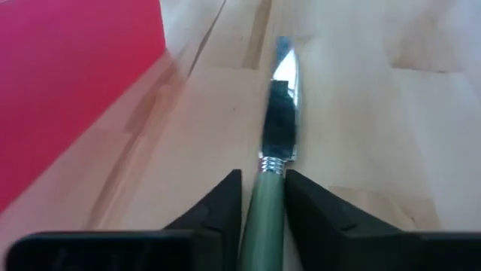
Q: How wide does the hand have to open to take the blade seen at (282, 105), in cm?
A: 1.3 centimeters
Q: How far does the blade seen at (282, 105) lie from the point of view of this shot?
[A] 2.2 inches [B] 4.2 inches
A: [B]
